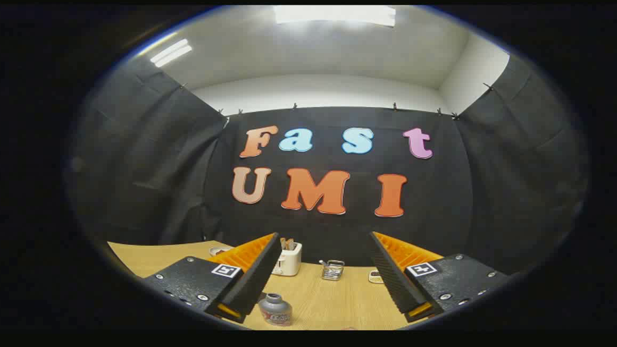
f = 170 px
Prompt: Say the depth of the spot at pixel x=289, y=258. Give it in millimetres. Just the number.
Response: 650

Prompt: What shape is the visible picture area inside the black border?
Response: It is a wide oval.

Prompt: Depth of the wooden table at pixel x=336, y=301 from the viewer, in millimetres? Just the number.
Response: 453

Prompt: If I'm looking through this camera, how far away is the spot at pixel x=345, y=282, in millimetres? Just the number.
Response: 626

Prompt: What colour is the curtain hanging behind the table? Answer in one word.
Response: Black

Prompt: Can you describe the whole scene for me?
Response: A wide-angle view looks past two gripper jaws towards a table with a few small objects on it. Behind the table, large colourful letters spelling "Fast UMI" are fixed to a dark curtain. Bright lights shine from the ceiling above.

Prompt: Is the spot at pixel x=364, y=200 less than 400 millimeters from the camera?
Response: no

